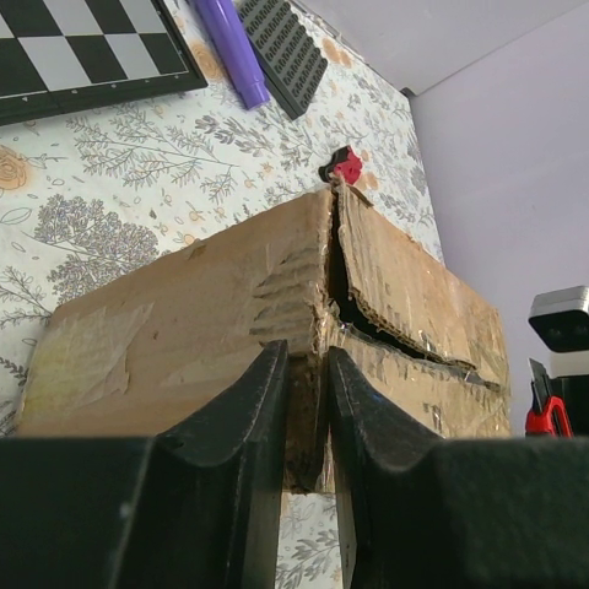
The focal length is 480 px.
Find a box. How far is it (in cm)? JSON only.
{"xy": [318, 275], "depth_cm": 15.0}
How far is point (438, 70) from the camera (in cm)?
88.8
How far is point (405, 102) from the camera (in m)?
0.888
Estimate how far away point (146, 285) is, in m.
0.219
